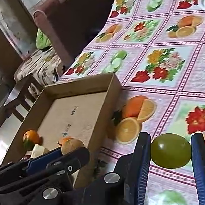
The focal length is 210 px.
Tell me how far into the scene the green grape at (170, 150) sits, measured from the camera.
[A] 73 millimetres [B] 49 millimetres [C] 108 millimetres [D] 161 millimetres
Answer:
[C] 108 millimetres
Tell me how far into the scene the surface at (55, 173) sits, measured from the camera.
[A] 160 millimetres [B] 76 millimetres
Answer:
[A] 160 millimetres
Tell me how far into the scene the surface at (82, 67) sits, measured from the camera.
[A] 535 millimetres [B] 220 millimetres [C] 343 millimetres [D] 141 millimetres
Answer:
[A] 535 millimetres
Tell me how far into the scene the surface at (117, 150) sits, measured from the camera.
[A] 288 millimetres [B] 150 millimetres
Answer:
[A] 288 millimetres
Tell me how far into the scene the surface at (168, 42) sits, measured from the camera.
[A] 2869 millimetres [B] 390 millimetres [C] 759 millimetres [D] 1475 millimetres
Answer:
[B] 390 millimetres
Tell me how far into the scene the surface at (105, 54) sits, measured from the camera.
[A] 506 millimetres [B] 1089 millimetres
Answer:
[A] 506 millimetres
